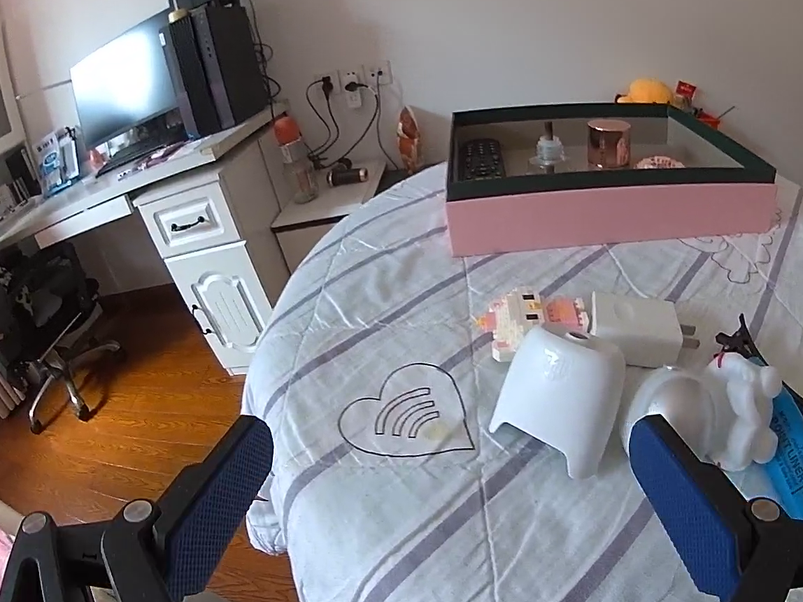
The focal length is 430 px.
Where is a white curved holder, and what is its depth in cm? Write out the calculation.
Pixel: (564, 381)
Edges: (544, 442), (585, 333)
Apparent size = sqrt((585 - 544)**2 + (442 - 333)**2) = 116 px
Physical size ~ 4.7 cm
Depth = focal length * physical size / apparent size = 430 * 4.7 / 116 = 17.4 cm
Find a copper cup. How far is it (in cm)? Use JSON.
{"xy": [610, 138], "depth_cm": 38.4}
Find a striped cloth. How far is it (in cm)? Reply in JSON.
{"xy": [482, 596], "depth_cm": 13.3}
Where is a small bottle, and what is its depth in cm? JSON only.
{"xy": [296, 156], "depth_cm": 114.6}
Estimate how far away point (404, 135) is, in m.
1.274
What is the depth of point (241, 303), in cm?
112.6
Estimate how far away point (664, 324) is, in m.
0.210
